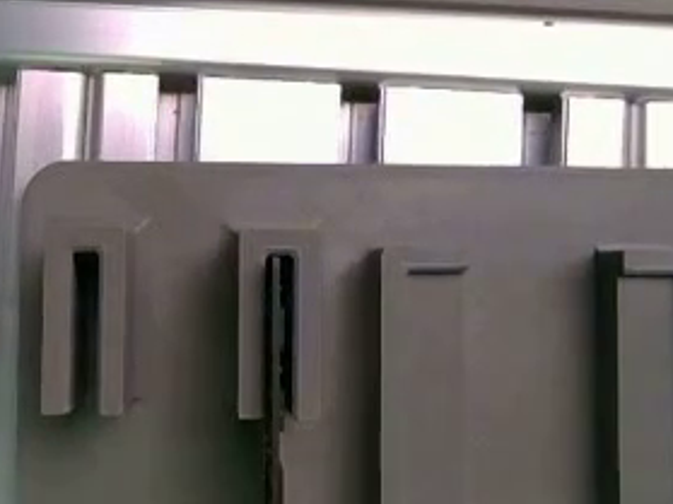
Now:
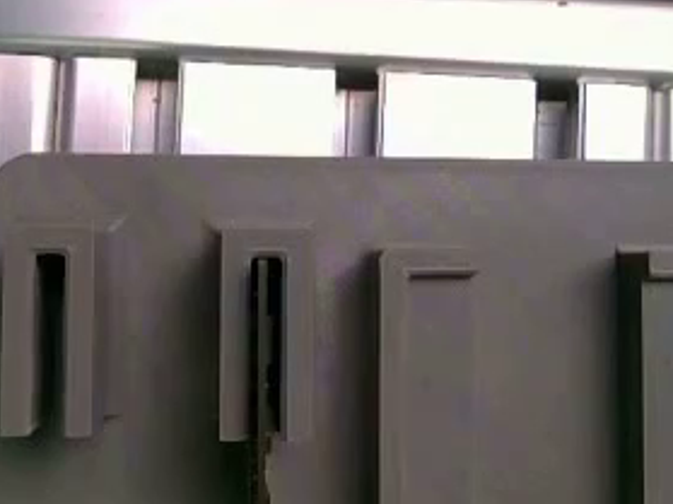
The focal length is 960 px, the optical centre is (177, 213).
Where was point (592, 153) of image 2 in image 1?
[574, 160]
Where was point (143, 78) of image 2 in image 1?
[165, 92]
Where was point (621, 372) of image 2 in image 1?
[600, 359]
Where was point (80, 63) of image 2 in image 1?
[108, 78]
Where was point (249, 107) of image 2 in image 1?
[262, 118]
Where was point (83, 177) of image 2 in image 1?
[112, 182]
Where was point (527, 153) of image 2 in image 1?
[515, 160]
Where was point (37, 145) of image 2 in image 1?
[68, 153]
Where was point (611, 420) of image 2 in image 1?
[591, 403]
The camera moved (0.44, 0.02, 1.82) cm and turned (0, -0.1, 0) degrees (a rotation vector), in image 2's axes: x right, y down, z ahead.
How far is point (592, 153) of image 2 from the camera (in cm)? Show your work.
In image 1: (574, 160)
Lens distortion: small
With the camera's turn undone = (574, 160) rotated by (0, 0.1, 0) degrees = (576, 160)
Disparity in x = 576 - 592 = -16 px
Pixels from centre = 576 - 177 = 399 px
Depth = (focal length * move right - pixels from centre * move ahead) / disparity = (960 * 0.44 - 399 * 1.82) / (-16) = (422.4 - 726.18) / (-16) = -303.78 / (-16) = 19.0 cm
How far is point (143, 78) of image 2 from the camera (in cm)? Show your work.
In image 1: (165, 92)
Lens distortion: small
With the camera's turn undone = (165, 92) rotated by (0, 0.1, 0) degrees = (167, 92)
Disparity in x = 167 - 143 = 24 px
Pixels from centre = 167 - 177 = -10 px
Depth = (focal length * move right - pixels from centre * move ahead) / disparity = (960 * 0.44 - (-10) * 1.82) / 24 = (422.4 - (-18.2)) / 24 = 440.6 / 24 = 18.4 cm
